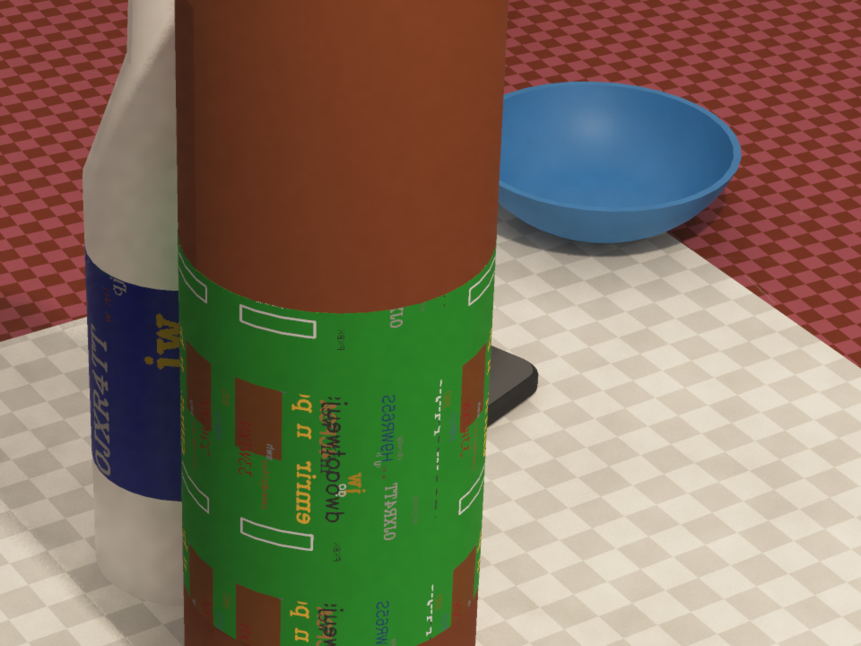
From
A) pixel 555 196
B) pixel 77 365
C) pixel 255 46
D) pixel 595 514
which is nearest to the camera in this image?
pixel 255 46

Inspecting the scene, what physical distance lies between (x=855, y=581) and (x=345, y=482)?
216 mm

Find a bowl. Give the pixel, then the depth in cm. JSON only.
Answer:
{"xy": [610, 160], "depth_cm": 114.0}

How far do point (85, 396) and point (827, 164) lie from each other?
0.342 meters

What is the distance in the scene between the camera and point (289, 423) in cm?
76.2

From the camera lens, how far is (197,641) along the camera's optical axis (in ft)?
2.711

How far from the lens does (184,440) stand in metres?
0.801

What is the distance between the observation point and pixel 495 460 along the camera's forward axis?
96.3 centimetres

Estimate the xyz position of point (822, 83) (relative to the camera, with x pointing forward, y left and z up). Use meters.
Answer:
(1.222, -0.170, 0.103)

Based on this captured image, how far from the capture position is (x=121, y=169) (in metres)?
0.818

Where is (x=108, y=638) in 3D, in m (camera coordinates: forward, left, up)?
(0.872, 0.099, -0.097)

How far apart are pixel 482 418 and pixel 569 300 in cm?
26.5

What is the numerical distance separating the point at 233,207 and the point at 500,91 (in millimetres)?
77

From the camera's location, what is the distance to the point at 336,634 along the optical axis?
0.797 m

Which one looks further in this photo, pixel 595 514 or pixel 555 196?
pixel 555 196

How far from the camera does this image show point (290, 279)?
2.423 ft

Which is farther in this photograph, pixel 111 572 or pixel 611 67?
pixel 611 67

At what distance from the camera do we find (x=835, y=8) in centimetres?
128.9
